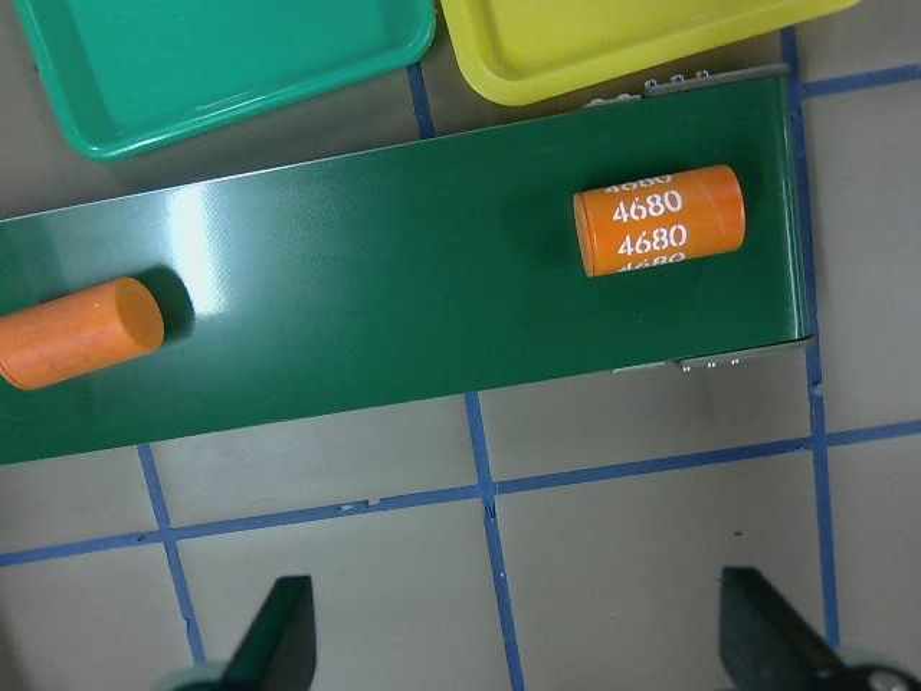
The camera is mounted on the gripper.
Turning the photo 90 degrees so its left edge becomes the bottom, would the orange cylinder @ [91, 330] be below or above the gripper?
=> below
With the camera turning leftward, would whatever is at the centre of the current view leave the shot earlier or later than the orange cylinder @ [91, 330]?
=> earlier
